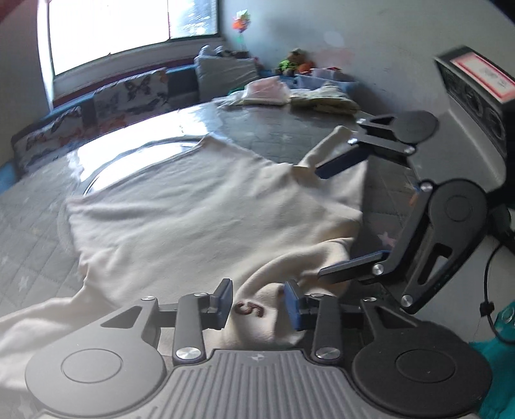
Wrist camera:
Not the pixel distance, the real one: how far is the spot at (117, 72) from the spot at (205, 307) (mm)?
2717 mm
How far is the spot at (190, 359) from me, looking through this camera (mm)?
58 mm
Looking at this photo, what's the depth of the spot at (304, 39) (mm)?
1607 mm
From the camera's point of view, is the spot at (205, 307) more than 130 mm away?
no
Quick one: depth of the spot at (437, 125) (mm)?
137 mm
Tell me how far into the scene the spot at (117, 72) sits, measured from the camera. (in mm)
1744 mm
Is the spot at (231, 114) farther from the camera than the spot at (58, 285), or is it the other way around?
the spot at (231, 114)
